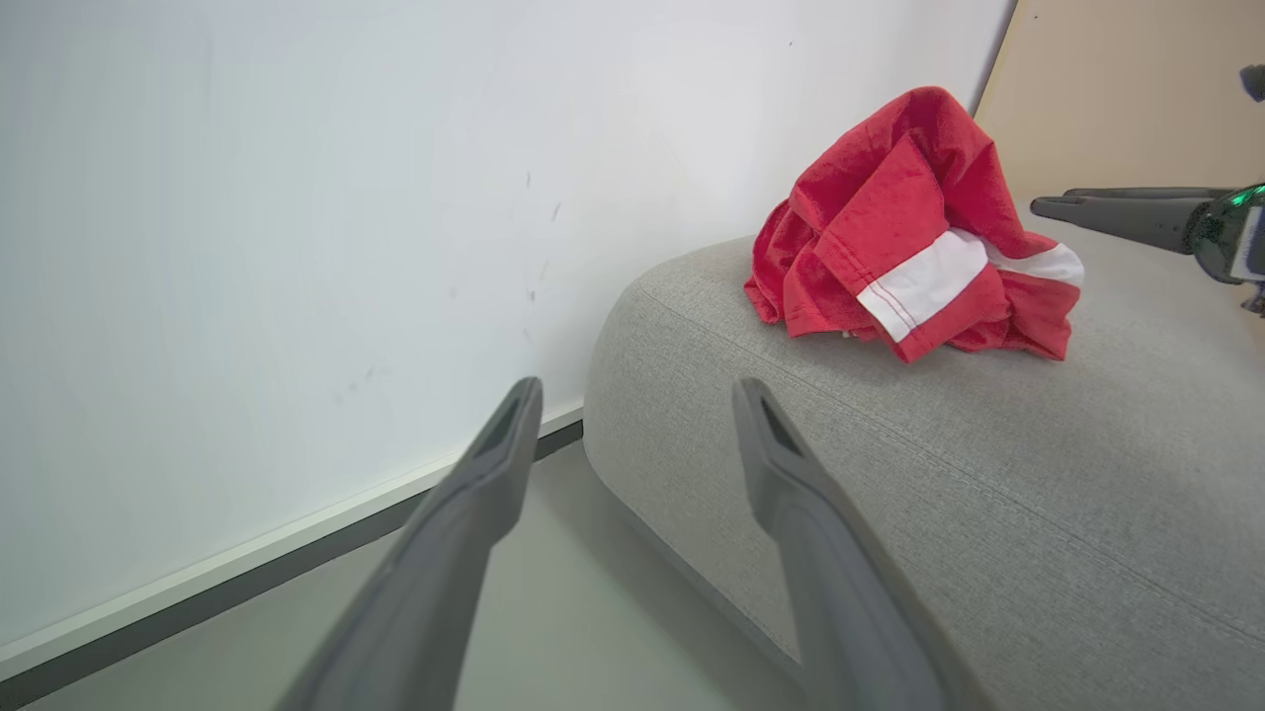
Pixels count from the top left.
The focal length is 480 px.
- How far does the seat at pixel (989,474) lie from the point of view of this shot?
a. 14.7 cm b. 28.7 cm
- b.
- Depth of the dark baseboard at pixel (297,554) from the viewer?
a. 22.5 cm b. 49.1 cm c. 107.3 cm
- b.
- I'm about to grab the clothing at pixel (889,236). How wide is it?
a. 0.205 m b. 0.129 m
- a.
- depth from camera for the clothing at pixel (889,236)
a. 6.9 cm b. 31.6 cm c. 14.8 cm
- b.
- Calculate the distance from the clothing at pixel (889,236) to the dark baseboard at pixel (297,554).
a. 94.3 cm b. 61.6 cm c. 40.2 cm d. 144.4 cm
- b.
